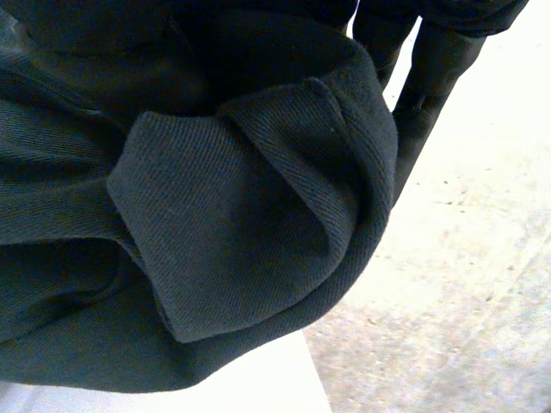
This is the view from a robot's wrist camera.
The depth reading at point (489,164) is 56 centimetres.
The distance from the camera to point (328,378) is 66 centimetres.
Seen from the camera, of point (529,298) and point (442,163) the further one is point (529,298).
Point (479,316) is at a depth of 67 centimetres.
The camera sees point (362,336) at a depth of 64 centimetres.
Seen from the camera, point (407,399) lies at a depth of 71 centimetres.
